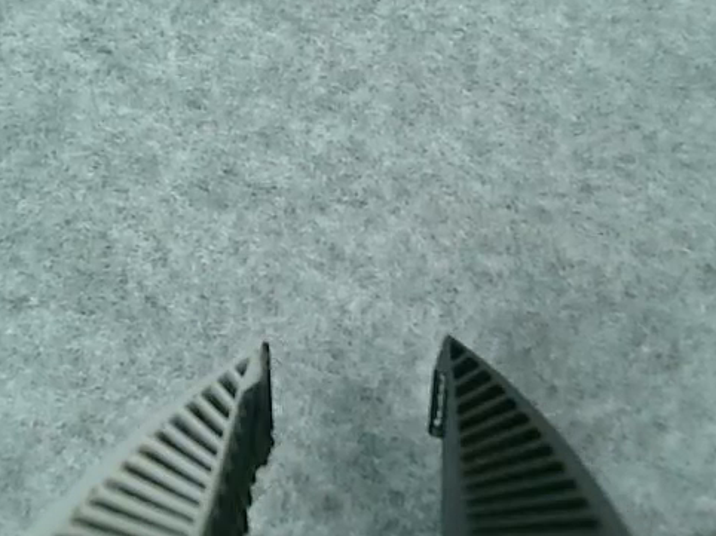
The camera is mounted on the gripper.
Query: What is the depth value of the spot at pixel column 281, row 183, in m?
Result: 0.184m.
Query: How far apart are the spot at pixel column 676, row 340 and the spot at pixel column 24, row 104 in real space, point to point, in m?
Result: 0.185m.
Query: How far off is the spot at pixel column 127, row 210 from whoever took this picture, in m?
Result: 0.173m.
